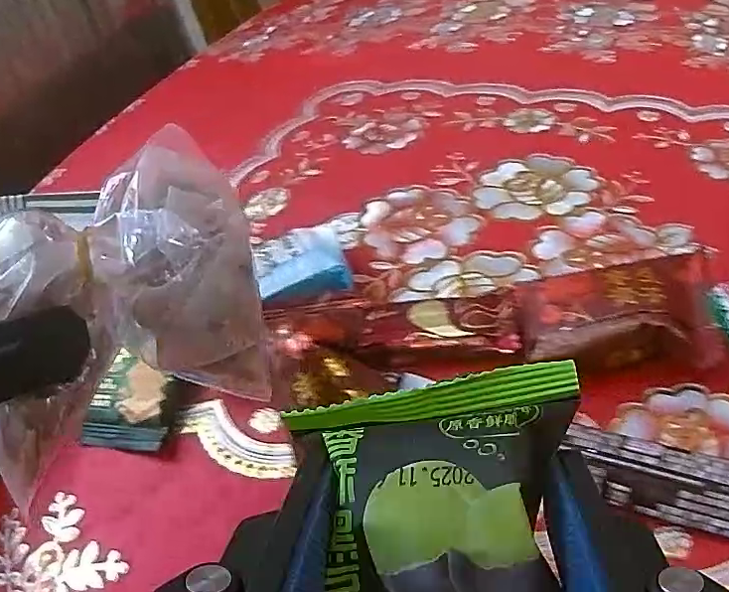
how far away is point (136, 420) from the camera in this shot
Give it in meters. 0.236 meters
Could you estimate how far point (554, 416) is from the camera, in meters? 0.111 meters
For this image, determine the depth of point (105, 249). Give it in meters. 0.152 meters
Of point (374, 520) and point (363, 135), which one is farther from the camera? Point (363, 135)
